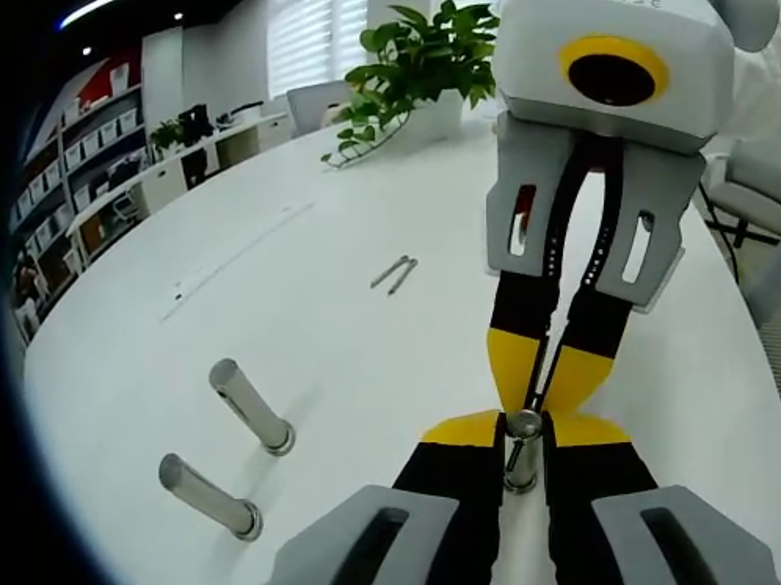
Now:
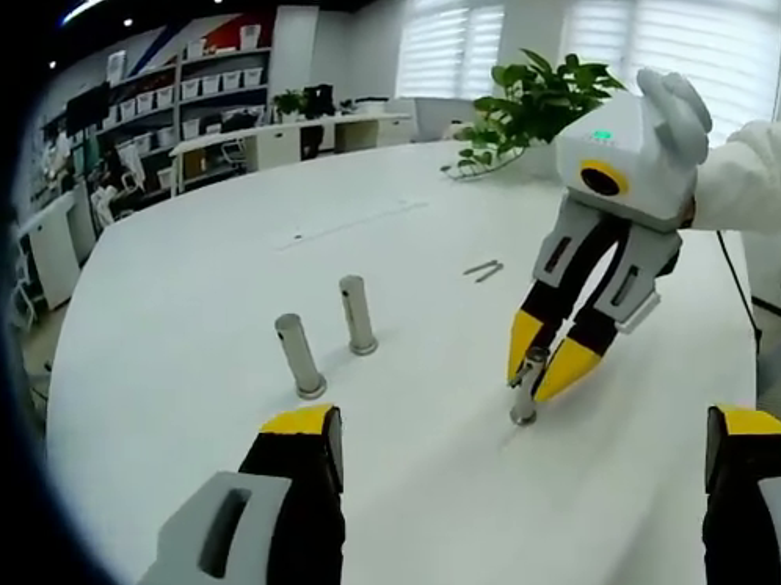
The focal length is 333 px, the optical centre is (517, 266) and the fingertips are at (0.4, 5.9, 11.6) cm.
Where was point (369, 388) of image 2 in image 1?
[304, 498]
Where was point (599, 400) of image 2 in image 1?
[602, 413]
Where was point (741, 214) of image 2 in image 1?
[740, 116]
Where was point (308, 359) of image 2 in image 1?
[218, 497]
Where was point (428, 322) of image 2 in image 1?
[345, 374]
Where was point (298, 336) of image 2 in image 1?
[189, 481]
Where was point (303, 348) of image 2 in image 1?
[204, 489]
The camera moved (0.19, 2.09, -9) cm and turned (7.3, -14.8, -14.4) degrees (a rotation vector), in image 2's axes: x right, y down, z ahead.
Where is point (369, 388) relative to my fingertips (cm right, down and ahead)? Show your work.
Same point in image 1: (304, 498)
Lens distortion: too large to triangulate
Depth by eye ≈ 22.0 cm
Right of the camera ≈ -11.2 cm
Down from the camera ≈ 9.1 cm
From the fingertips = (right, down, depth) - fingertips = (-11.2, 9.1, 22.0) - (0.4, 5.9, 11.6) = (-11.6, 3.2, 10.4) cm
If I closed now, would that point be between the fingertips? no
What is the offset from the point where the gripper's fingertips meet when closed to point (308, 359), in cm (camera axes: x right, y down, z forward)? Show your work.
Same point in image 1: (218, 497)
Lens distortion: too large to triangulate
Depth by eye ≈ 19.1 cm
Right of the camera ≈ -14.6 cm
Down from the camera ≈ 6.5 cm
From the fingertips = (right, down, depth) - fingertips = (-14.6, 6.5, 19.1) - (0.4, 5.9, 11.6) = (-15.0, 0.6, 7.5) cm
If I closed now, would that point be between the fingertips? no
